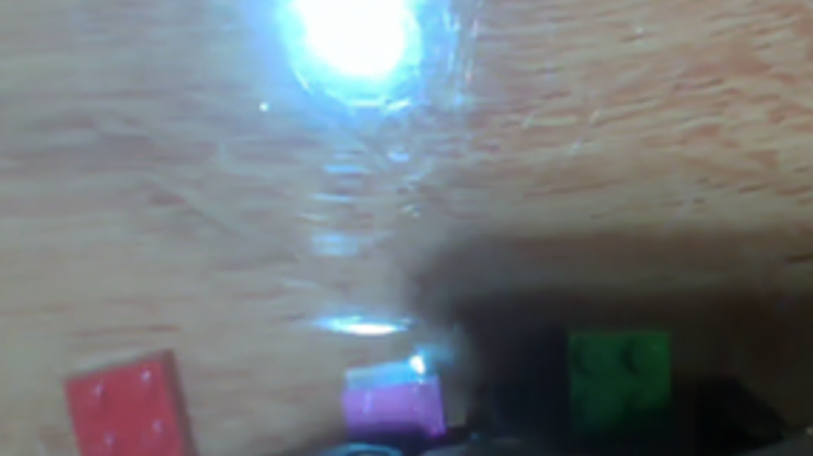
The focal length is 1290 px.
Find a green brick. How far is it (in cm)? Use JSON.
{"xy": [614, 357], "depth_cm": 21.1}
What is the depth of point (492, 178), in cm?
21.8
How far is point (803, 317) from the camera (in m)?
0.219
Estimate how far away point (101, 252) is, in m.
0.217
